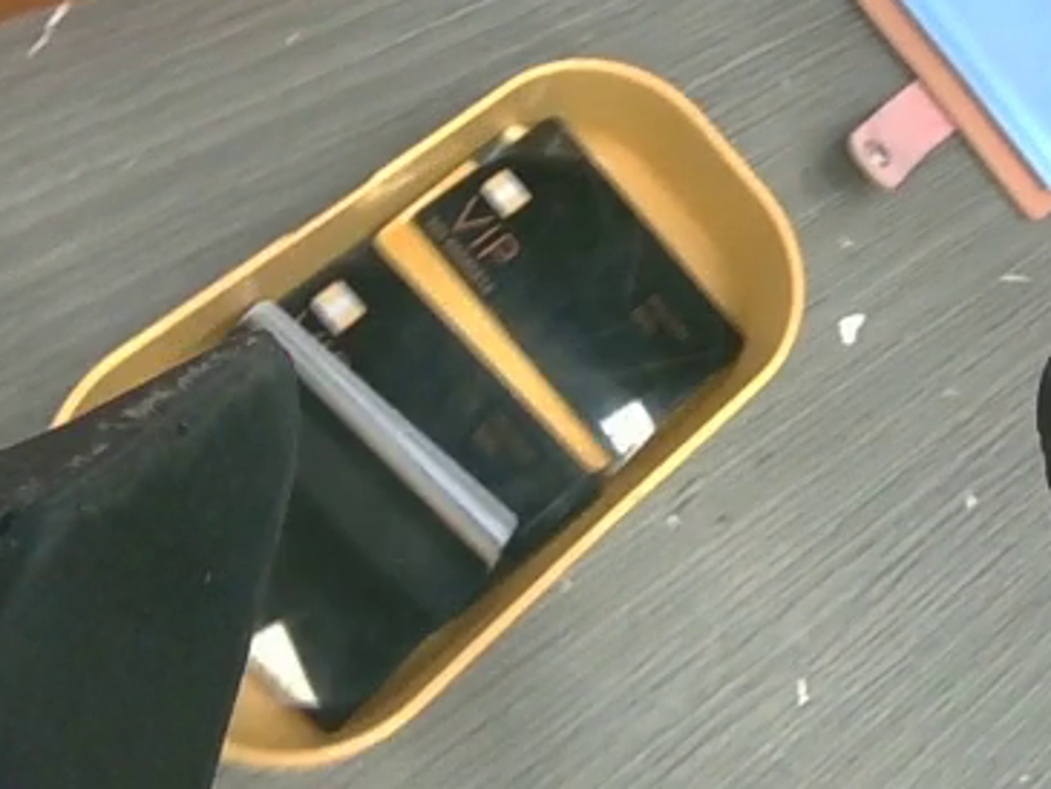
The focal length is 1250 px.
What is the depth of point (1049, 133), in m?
0.42
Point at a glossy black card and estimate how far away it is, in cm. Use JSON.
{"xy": [620, 329], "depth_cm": 33.8}
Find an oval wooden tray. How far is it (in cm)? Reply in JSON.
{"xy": [663, 154], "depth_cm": 34.8}
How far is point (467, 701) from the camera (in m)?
0.31
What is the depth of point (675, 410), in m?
0.34
